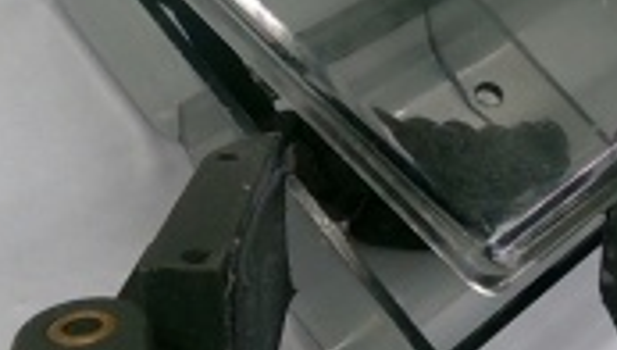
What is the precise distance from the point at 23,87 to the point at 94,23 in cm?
2.1

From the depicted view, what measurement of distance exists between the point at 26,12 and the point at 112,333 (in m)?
0.115

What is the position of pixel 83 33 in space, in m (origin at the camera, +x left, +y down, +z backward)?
(0.047, -0.030, -0.168)

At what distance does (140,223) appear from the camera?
0.152 m

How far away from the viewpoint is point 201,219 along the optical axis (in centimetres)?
8.5

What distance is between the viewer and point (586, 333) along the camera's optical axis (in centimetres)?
15.4

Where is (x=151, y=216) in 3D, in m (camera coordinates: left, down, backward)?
(0.030, 0.008, -0.153)

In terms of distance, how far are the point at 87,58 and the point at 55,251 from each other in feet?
0.140

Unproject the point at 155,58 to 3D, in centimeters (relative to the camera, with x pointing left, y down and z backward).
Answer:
(2.3, -1.8, -12.3)

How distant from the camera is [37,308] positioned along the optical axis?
0.469ft

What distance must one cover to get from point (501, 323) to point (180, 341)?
48 mm

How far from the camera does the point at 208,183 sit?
3.66 inches

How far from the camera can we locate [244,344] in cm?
8.3

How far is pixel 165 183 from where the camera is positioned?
0.510 ft

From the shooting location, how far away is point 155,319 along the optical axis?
7.7 centimetres

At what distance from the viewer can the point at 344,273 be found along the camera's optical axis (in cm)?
9.6

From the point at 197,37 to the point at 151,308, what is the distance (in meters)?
0.043
